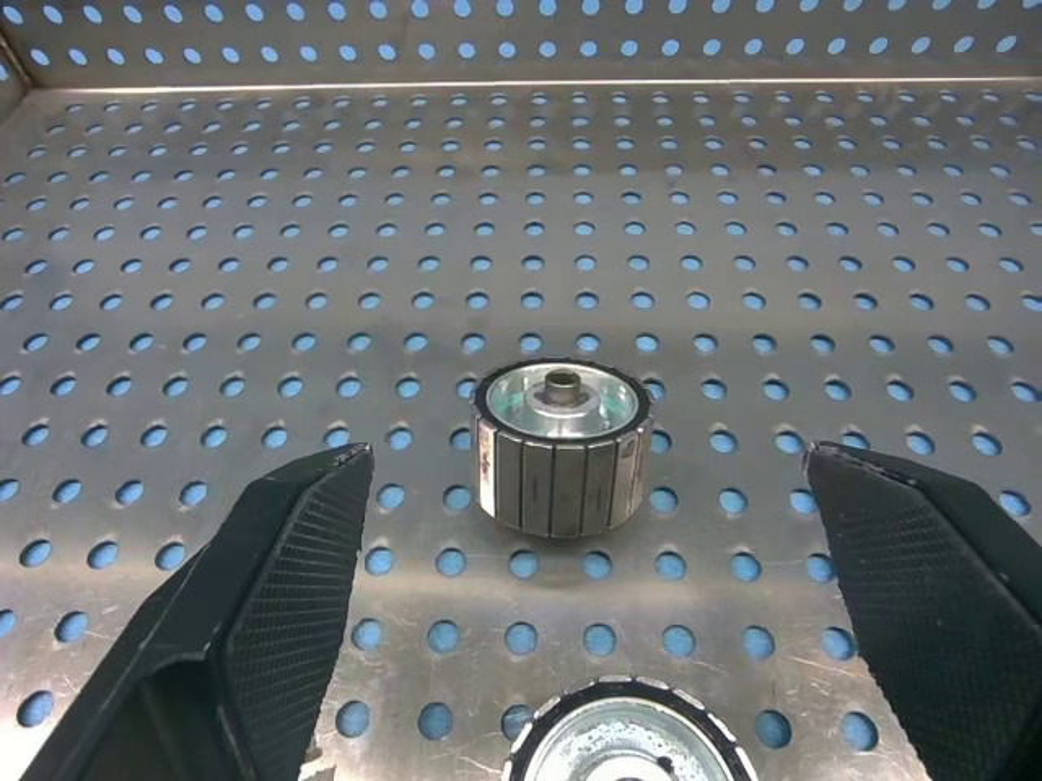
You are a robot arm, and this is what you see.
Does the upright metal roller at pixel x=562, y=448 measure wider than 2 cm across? yes
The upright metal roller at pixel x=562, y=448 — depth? 13 cm
